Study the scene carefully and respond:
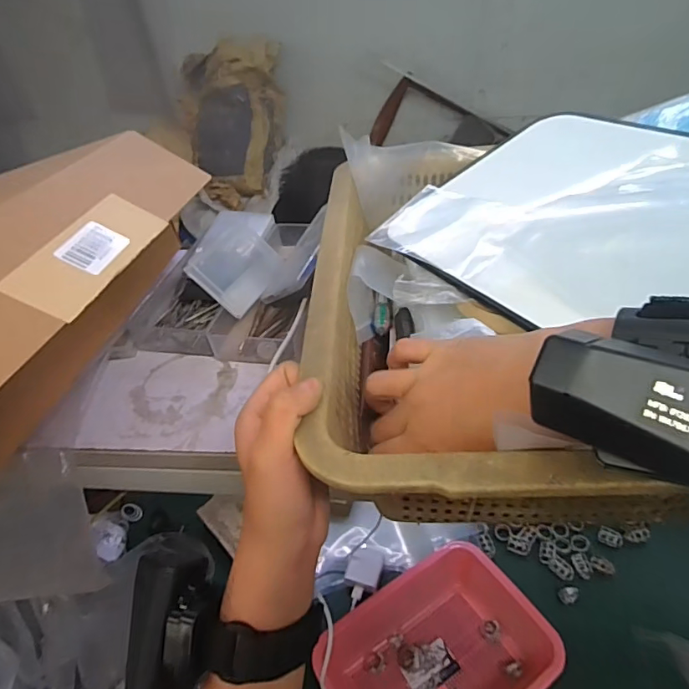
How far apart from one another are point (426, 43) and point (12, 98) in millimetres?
1611

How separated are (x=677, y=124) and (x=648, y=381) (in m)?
0.34

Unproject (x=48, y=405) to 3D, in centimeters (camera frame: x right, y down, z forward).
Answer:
(-21.3, 4.4, 35.5)

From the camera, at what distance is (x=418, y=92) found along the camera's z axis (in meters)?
1.64

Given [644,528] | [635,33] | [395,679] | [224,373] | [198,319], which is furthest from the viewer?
[635,33]

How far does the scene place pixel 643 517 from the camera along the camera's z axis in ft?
2.38

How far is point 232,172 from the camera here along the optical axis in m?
1.57

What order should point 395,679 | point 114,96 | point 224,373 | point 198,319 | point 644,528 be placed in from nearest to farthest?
point 224,373 → point 198,319 → point 395,679 → point 644,528 → point 114,96

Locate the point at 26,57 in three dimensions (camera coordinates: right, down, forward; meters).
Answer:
(-1.227, -1.108, 1.901)

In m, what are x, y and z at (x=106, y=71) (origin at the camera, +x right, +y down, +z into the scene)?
(-0.932, -1.070, 1.931)

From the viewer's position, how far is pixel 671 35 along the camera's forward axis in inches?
59.52

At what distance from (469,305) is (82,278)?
0.26m

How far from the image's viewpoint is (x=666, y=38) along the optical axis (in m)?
1.52

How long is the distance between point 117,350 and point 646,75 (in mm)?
1862

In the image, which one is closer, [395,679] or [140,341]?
[140,341]

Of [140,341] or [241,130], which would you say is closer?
[140,341]

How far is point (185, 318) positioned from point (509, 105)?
1.64 metres

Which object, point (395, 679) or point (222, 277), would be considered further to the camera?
point (395, 679)

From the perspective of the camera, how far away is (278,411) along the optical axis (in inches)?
8.91

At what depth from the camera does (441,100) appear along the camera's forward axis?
5.471ft

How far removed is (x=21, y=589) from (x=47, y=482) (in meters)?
0.11

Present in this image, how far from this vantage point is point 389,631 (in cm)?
66.7

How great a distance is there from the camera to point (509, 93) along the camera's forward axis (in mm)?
1675
